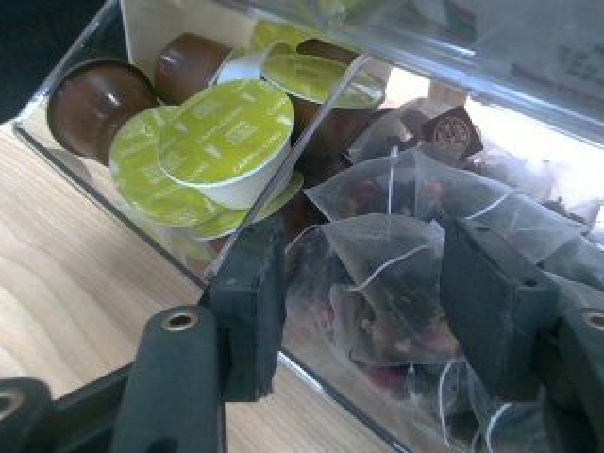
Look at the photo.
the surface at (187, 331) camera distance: 0.068 m
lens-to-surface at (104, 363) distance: 0.197 m
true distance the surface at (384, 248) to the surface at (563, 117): 0.061 m
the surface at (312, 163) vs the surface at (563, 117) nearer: The surface at (563, 117)
